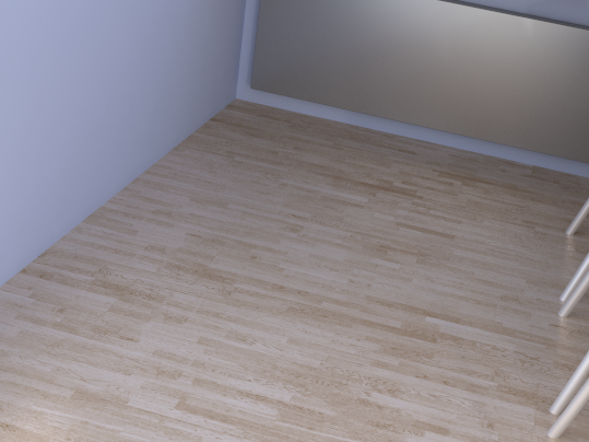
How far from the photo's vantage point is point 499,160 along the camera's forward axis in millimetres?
3761

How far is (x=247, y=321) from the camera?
98.7 inches

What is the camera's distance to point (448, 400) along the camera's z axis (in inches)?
90.4

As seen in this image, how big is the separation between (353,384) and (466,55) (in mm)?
1697

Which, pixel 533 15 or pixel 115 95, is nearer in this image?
pixel 115 95

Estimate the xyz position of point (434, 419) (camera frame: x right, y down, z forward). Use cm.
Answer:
(32, 45, 223)

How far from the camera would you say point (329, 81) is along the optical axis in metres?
3.78

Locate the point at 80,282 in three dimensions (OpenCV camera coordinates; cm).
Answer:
(-55, 16, 258)

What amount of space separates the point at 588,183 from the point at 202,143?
1473 mm

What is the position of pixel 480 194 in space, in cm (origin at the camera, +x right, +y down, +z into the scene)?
(66, -10, 343)

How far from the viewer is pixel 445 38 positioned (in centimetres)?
358

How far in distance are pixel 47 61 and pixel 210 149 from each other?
1097 mm

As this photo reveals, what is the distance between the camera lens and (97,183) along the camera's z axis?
9.60ft

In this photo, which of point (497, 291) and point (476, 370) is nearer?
point (476, 370)

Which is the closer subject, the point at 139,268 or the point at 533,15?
the point at 139,268

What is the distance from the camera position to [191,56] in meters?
3.41

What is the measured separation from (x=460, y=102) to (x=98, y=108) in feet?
4.84

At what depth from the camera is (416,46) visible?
3626 mm

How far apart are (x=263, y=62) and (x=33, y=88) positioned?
1.53 metres

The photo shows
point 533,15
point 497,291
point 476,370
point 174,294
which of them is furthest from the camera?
point 533,15

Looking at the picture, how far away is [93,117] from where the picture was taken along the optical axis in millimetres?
2786

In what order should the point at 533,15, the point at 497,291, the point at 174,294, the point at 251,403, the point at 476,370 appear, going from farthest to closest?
the point at 533,15 → the point at 497,291 → the point at 174,294 → the point at 476,370 → the point at 251,403

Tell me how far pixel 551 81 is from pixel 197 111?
1320 millimetres
